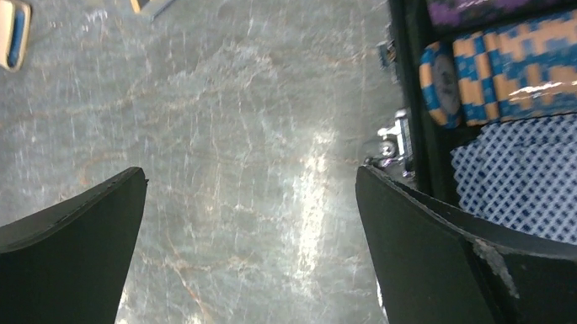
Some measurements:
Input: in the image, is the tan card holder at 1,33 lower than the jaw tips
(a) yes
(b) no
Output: (b) no
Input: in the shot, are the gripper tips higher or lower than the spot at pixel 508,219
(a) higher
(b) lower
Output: (a) higher
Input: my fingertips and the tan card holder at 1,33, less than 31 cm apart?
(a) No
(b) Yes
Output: (a) No
